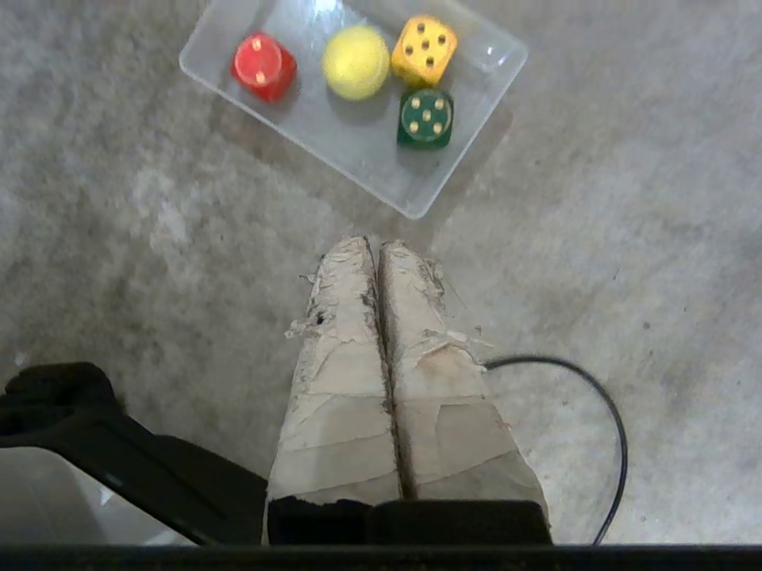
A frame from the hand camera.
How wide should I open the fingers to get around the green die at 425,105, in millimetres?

Close to 50 millimetres.

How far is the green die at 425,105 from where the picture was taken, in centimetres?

Maybe 47.5 centimetres.

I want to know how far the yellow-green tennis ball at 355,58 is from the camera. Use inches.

It's about 18.6 inches away.

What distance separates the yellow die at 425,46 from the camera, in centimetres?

The camera is 47.3 centimetres from the yellow die at 425,46.

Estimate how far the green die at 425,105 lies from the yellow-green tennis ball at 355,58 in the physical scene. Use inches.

3.1 inches

